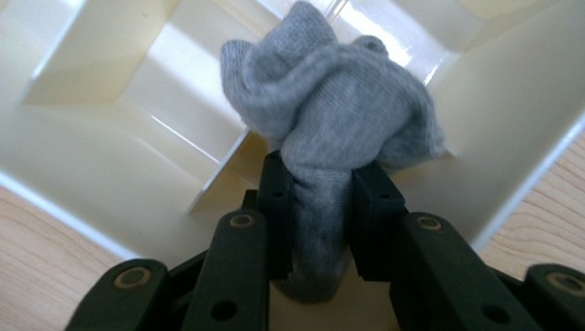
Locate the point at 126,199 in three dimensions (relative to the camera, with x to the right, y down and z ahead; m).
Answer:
(-0.046, 0.009, 0.082)

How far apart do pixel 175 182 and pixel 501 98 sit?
113mm

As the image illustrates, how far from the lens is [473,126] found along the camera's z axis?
94 mm

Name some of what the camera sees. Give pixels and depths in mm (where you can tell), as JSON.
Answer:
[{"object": "grey sock", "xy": [331, 130]}, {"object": "cream divided tray", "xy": [104, 138], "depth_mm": 103}]

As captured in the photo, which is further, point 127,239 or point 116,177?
point 116,177

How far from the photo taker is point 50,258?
0.147 meters

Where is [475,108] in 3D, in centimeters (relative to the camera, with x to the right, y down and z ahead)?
(6.1, -1.9, 9.9)

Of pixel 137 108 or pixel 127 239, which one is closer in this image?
pixel 127 239

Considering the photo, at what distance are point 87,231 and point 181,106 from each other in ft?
0.268

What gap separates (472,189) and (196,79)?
0.114 meters

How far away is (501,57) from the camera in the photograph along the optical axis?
0.104 metres

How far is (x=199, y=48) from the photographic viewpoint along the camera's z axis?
131 millimetres

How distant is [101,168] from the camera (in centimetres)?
8.6

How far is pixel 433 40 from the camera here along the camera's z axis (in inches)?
5.22

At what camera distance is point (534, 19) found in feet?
0.330

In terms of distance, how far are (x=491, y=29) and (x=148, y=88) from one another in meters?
0.147

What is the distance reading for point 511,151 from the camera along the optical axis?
0.074 meters

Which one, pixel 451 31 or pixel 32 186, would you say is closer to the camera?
pixel 32 186
